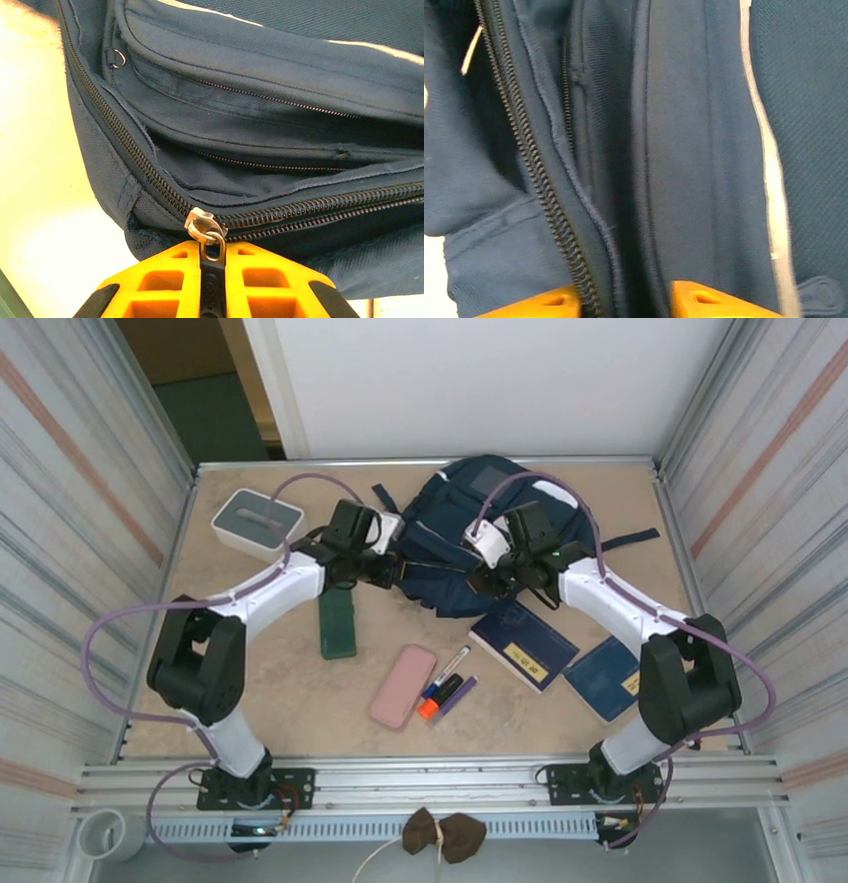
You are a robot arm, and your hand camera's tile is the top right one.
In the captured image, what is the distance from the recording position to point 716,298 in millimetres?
80

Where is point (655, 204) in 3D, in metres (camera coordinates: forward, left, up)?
(0.143, -0.008, -0.019)

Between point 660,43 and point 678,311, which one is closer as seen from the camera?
point 678,311

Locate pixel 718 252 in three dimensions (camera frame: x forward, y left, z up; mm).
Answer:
(149, -35, -40)

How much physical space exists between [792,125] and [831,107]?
0.074 feet

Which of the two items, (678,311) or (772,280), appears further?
(772,280)

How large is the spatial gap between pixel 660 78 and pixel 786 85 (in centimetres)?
6.7

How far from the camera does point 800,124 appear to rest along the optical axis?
172mm

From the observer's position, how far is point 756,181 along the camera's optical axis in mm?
160

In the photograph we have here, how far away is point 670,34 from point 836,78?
8.7cm

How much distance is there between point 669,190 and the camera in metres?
0.146

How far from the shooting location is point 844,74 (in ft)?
0.590

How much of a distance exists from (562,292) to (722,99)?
0.122 metres

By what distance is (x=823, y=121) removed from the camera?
17.3cm

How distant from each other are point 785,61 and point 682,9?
5.9 cm

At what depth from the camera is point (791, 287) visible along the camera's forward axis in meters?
0.151

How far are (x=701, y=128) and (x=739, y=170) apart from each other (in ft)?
0.086

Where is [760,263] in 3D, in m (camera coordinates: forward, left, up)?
(0.149, -0.053, -0.045)

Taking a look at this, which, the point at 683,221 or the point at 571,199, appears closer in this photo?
the point at 571,199

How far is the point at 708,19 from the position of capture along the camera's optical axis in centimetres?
18.2

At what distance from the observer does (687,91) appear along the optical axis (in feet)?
0.537
